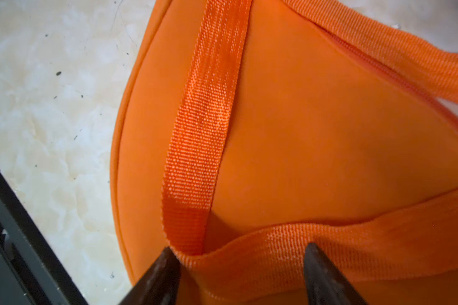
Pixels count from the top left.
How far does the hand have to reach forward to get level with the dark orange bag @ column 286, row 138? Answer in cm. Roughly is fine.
That'd be 4cm.

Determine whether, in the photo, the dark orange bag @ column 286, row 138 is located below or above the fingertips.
The dark orange bag @ column 286, row 138 appears above the fingertips in the photo.

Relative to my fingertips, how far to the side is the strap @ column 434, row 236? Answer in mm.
Best guess: 87mm right.

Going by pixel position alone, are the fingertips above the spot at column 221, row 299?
Yes.

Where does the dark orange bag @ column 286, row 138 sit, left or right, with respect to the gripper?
Should be right.

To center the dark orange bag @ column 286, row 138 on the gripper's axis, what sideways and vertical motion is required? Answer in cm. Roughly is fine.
Shift 2cm right and 4cm up.

